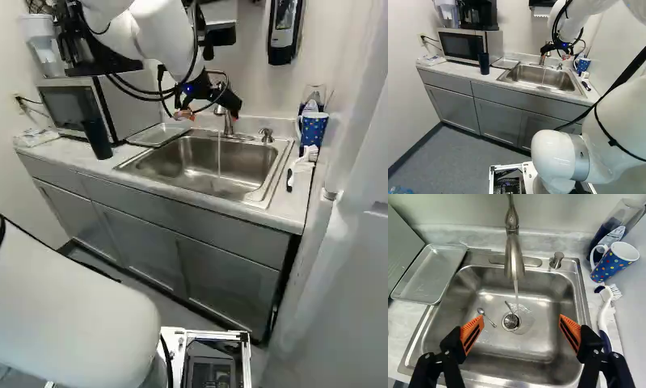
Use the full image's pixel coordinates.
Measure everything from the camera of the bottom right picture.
**I'd like the distance from the camera to the spoon at <481, 310>. Use cm. Answer in JSON.**
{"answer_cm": 58.1}

**I need to know: is the faucet at <513, 257> over 50 cm from the camera? Answer in JSON.**
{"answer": false}

**The faucet at <513, 257> to the shallow metal tray at <434, 273>, how far? Use cm. Answer in JSON.**
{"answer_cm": 46.7}

